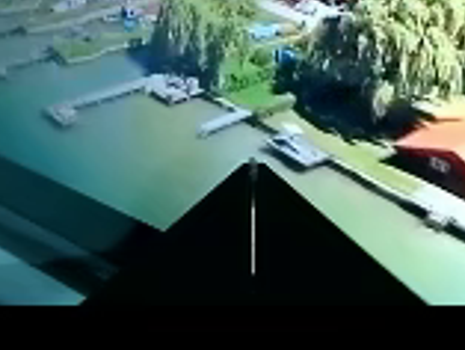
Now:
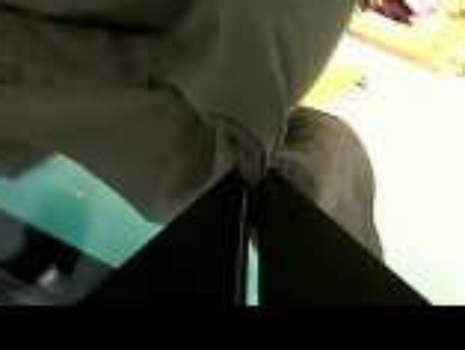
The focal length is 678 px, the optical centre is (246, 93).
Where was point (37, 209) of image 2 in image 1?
[137, 205]
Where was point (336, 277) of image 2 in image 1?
on the gripper
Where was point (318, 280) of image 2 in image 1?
on the gripper
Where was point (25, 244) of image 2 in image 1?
[126, 239]
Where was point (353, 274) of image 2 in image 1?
on the gripper
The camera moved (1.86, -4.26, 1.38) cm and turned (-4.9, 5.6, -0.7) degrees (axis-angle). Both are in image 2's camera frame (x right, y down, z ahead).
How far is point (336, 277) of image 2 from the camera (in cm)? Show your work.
In image 1: it moves with the camera, so can't triangulate
Depth by eye: about 12.9 cm
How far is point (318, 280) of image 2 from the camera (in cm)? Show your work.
In image 1: it moves with the camera, so can't triangulate
Depth by eye: about 12.9 cm
